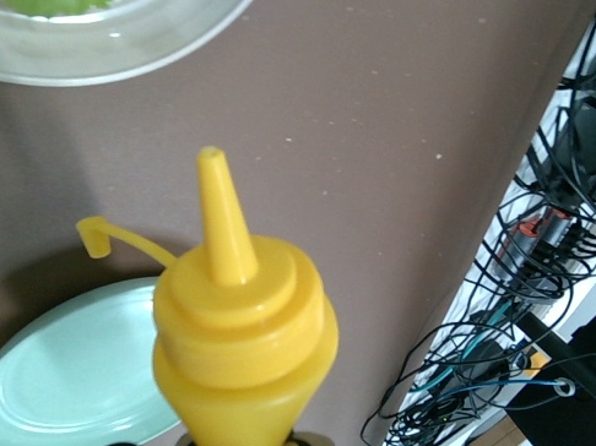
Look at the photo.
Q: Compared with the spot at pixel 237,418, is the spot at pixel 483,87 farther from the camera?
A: yes
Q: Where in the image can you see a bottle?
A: 240,325
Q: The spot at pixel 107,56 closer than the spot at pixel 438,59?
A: yes
